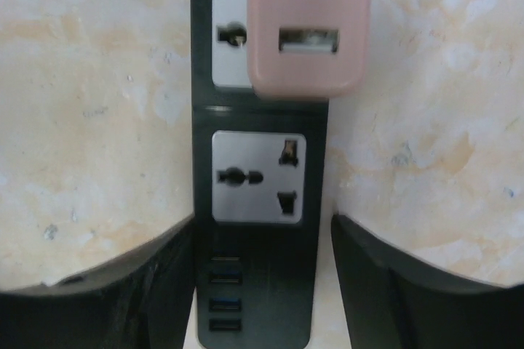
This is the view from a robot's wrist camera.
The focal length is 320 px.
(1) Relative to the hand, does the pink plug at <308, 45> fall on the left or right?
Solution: right
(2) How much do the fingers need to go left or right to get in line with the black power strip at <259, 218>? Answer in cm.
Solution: 0.3 left
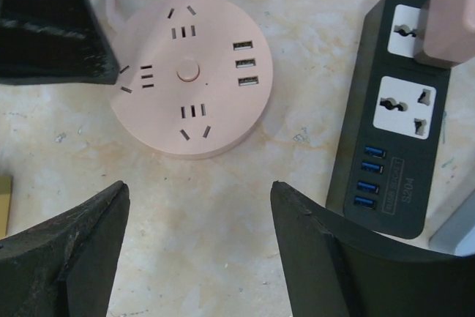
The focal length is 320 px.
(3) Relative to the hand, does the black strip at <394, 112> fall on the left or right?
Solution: right
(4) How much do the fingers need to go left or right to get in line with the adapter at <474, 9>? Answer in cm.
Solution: 13.4 right
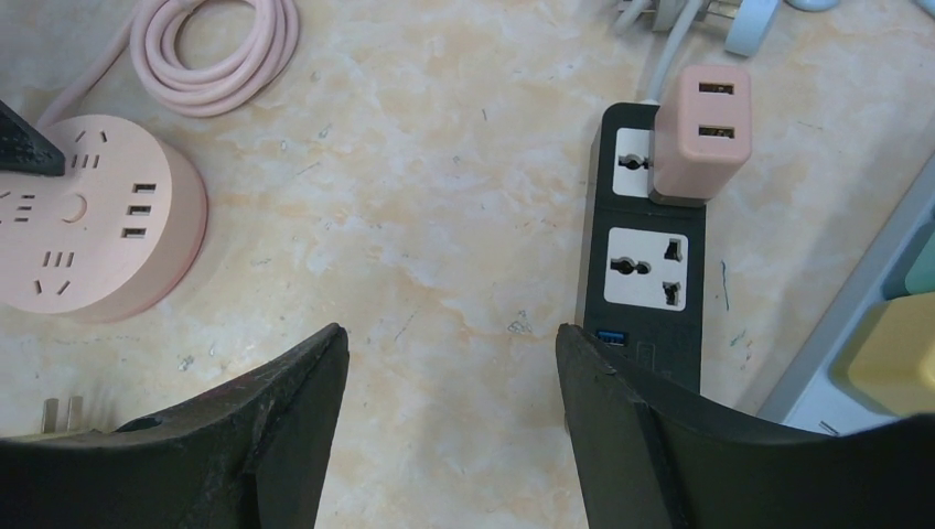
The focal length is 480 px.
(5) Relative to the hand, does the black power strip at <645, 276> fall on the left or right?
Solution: right
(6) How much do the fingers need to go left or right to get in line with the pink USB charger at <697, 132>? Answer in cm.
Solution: 8.7 right
